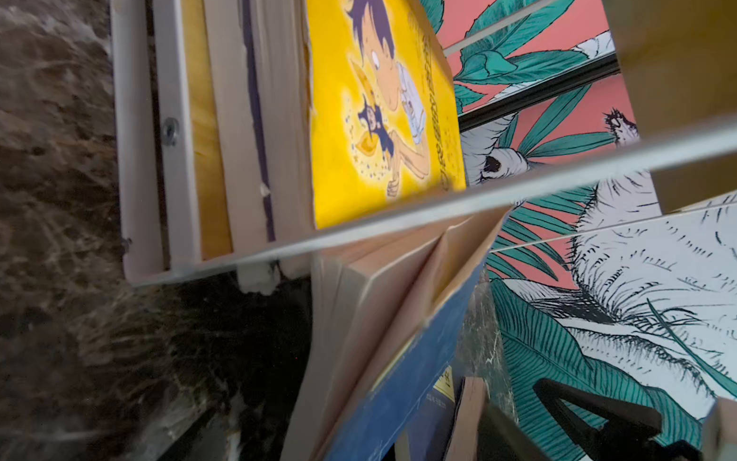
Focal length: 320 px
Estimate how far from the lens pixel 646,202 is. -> 66.3 cm
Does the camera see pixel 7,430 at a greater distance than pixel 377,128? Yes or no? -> no
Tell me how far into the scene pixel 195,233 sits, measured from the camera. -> 8.3 cm
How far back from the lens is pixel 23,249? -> 7.6 cm
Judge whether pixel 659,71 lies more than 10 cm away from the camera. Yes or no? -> yes
